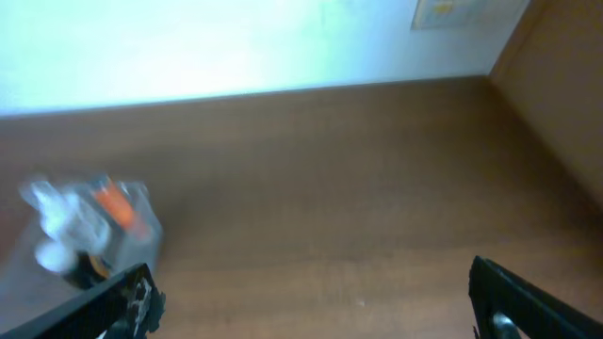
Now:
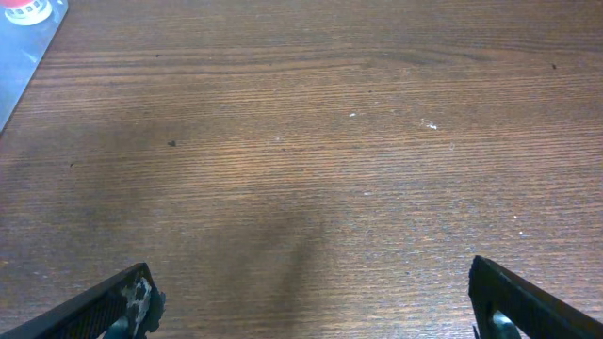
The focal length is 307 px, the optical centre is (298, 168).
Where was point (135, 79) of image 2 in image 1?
[201, 278]
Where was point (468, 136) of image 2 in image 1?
[379, 308]
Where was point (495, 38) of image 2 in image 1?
[396, 239]
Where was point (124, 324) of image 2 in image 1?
on the gripper
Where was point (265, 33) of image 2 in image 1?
[270, 242]
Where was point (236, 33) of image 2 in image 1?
[254, 242]
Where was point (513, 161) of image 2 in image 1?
[402, 323]
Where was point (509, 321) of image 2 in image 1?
on the gripper
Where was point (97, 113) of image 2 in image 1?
[183, 302]
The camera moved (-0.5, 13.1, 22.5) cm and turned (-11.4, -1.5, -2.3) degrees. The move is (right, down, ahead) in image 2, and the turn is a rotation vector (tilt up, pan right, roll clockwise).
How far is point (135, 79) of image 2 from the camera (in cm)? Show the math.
Same point in image 1: (201, 278)
Lens distortion: small
Corrected for the turn = (201, 278) rotated by (11.4, 1.5, 2.3) degrees = (211, 209)
Shift in y = 209 - 79 = 130 px
Pixels from centre = 209 - 168 = 41 px
Depth = (focal length × move down - pixels from centre × move ahead) / shift = (307 × 13.1 - 41 × 22.5) / 130 = (4021.7 - 922.5) / 130 = 3099.2 / 130 = 23.8 cm
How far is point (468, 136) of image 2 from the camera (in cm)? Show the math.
Same point in image 1: (379, 308)
Lens distortion: small
Corrected for the turn = (379, 308) rotated by (11.4, 1.5, 2.3) degrees = (378, 243)
Shift in y = 243 - 136 = 107 px
Pixels from centre = 243 - 168 = 75 px
Depth = (focal length × move down - pixels from centre × move ahead) / shift = (307 × 13.1 - 75 × 22.5) / 107 = (4021.7 - 1687.5) / 107 = 2334.2 / 107 = 21.8 cm
